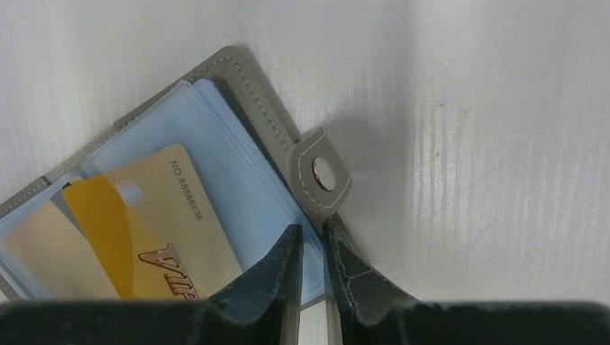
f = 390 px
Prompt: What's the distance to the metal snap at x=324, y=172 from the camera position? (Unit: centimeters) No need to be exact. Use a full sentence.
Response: The distance between the lens and the metal snap at x=324, y=172 is 15cm.

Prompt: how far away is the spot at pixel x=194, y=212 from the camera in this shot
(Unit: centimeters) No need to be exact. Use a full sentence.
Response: The spot at pixel x=194, y=212 lies at roughly 15cm from the camera.

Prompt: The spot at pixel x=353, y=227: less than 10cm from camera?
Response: Nope.

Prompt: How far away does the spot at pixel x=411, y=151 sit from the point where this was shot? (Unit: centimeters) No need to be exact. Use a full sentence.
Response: The range from the camera to the spot at pixel x=411, y=151 is 15cm.

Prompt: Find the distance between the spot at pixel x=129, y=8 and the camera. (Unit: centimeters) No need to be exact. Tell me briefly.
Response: The depth of the spot at pixel x=129, y=8 is 15cm.

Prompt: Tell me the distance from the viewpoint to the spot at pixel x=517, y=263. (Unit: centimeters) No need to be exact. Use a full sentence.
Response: The picture puts the spot at pixel x=517, y=263 at a depth of 15cm.

